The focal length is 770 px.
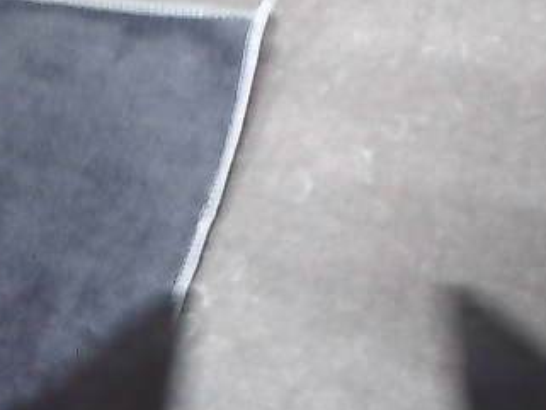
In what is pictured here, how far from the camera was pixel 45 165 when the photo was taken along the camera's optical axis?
0.371 metres

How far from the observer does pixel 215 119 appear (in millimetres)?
353

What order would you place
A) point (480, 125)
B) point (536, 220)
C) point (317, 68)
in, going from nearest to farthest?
point (536, 220), point (480, 125), point (317, 68)

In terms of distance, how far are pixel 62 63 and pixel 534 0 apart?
232 millimetres

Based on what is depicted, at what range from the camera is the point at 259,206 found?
1.083 feet

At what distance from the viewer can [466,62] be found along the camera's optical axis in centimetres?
32.7

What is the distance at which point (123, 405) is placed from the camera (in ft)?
0.334

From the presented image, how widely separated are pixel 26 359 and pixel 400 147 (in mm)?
179

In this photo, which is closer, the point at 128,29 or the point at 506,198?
the point at 506,198

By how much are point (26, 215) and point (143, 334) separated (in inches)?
10.53

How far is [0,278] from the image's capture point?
1.156ft

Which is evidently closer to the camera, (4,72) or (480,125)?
(480,125)

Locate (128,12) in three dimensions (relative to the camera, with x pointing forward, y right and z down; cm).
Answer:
(39.2, -7.4, -9.9)

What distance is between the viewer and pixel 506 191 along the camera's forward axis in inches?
11.84

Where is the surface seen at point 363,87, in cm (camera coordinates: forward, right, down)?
(33.7, 4.0, -5.2)

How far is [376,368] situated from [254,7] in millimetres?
183

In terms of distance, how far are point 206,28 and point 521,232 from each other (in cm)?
18.0

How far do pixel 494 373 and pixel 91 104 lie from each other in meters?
0.305

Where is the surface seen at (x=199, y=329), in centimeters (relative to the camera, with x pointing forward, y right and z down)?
(31.8, -2.9, 4.9)

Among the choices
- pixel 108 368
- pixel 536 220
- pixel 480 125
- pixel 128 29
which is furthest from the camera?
pixel 128 29

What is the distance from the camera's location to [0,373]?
334mm

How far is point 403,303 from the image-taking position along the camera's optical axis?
297 mm

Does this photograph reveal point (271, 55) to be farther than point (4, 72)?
No
